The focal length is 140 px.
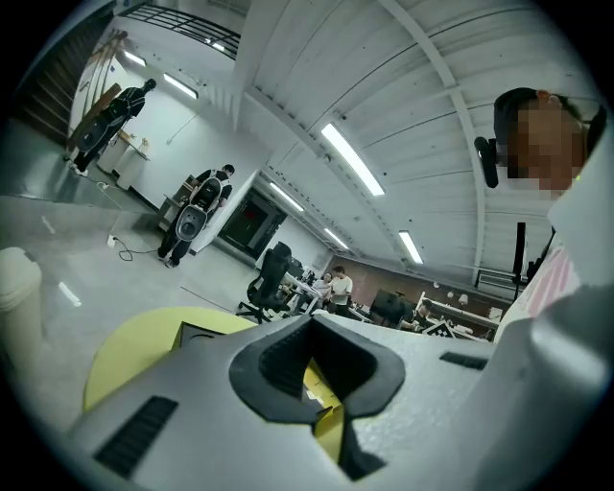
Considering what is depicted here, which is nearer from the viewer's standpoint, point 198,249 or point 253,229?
point 198,249

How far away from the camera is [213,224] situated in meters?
2.671

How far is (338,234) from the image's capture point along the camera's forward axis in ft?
15.605

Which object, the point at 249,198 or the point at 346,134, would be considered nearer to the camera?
the point at 346,134

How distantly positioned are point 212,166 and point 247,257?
9.103 feet

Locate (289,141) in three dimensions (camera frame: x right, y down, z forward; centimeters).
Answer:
(-37.8, -203.8, 251.5)

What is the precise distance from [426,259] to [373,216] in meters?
2.110

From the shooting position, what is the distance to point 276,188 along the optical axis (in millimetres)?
3731

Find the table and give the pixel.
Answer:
[133,344]

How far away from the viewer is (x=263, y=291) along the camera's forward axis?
1662mm

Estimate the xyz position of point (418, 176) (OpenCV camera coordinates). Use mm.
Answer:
(1593, -973, 1692)

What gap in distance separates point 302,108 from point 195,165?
233.8 centimetres

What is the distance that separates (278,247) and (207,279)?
1.408 metres

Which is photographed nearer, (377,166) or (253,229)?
(377,166)

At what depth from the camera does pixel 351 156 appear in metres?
1.640

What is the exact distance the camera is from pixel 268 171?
381.1 cm

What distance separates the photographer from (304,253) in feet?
15.372

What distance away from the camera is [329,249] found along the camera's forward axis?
5.112 meters
